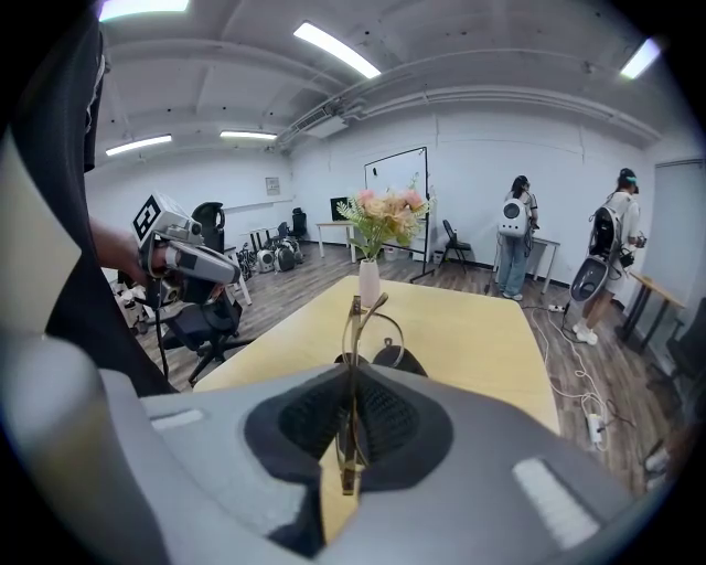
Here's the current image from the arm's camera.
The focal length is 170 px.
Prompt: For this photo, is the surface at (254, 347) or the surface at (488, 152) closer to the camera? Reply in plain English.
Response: Between the surface at (254, 347) and the surface at (488, 152), the one more in the foreground is the surface at (254, 347).

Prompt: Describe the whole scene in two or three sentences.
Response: A grey gripper holds a pair of thin-framed glasses over a light wooden table, where a pale vase of pink and cream flowers stands. Behind it is a white-walled room with a wood-look floor, a whiteboard, desks and office chairs. Two people wearing backpack-like equipment stand on the right, and part of another person holding a gripper device is visible on the left.

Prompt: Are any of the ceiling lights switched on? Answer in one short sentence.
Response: Yes, several ceiling lights are on.

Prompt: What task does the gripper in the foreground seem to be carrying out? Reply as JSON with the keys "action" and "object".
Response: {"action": "gripping and holding above the table", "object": "pair of glasses"}

